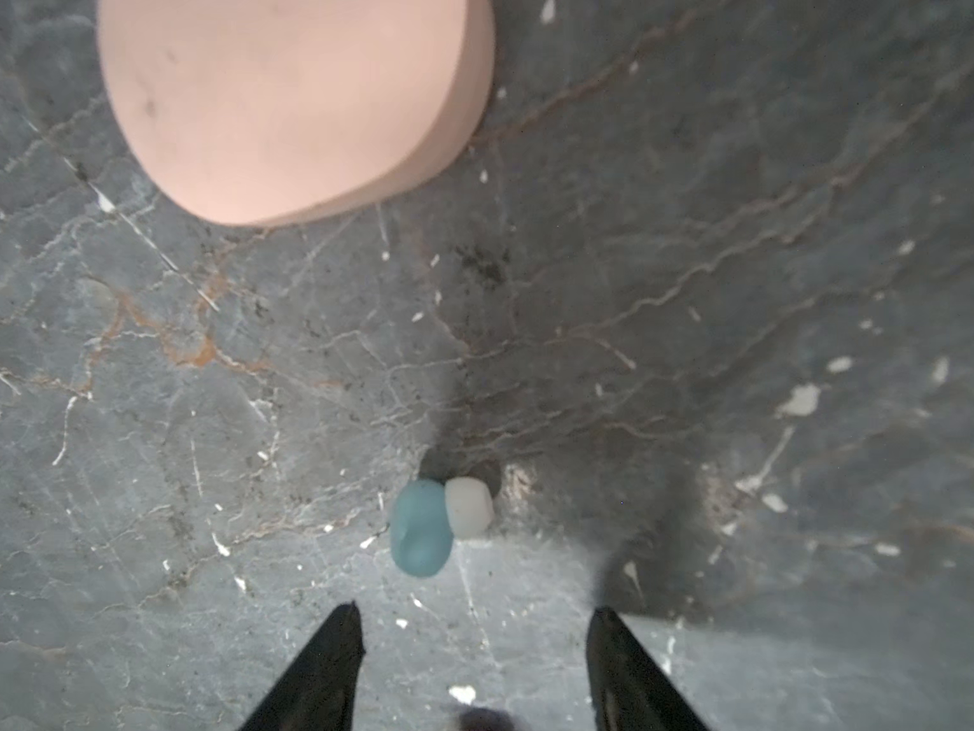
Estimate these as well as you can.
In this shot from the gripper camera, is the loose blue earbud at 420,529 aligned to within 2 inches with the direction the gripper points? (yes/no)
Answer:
Yes
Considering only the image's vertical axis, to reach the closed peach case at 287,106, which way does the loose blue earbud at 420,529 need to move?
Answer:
up
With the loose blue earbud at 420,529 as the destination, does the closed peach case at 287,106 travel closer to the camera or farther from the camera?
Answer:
farther
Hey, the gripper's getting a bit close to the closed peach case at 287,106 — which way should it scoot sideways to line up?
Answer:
left
